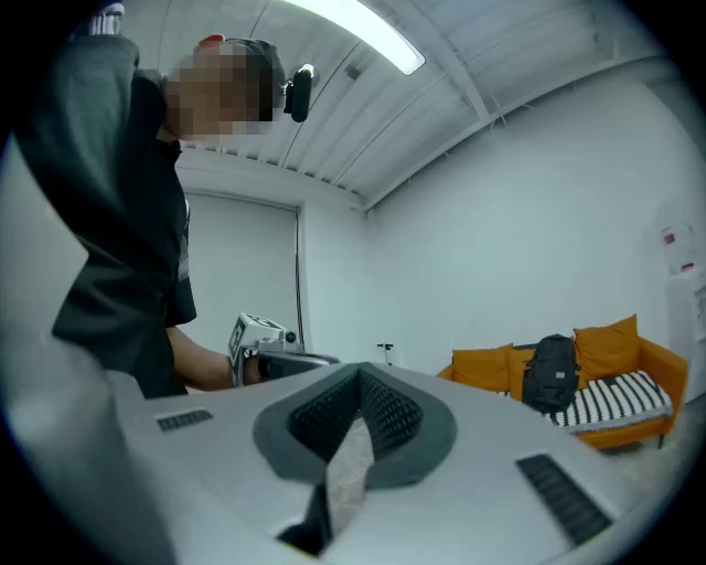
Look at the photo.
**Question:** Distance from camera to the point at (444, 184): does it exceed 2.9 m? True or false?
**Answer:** false

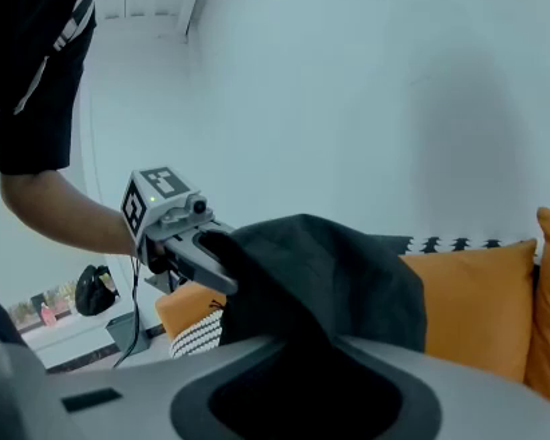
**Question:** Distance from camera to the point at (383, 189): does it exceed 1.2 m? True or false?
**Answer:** false

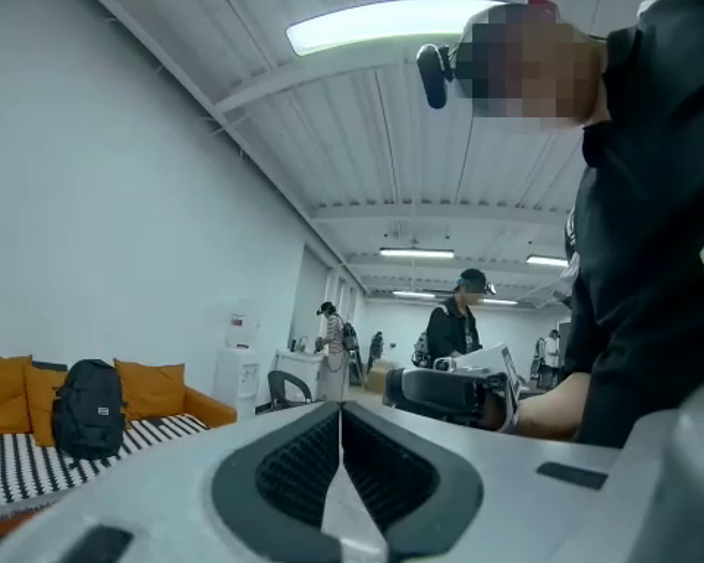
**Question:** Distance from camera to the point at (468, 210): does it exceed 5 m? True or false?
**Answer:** false

